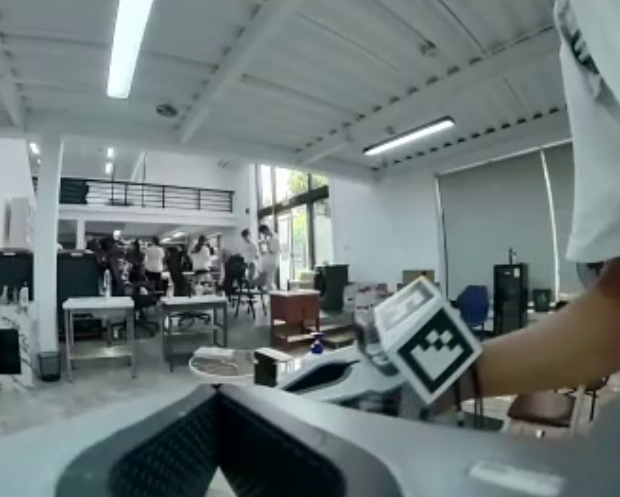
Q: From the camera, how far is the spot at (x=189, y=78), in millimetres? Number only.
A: 2303
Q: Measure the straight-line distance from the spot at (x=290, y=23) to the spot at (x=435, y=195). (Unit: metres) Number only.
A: 4.027
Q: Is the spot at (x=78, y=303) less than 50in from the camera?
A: No
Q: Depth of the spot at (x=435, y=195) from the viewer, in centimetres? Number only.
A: 513.8
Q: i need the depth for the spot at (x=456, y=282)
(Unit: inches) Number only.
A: 198.4
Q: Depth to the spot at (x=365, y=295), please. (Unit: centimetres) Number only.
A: 515.0
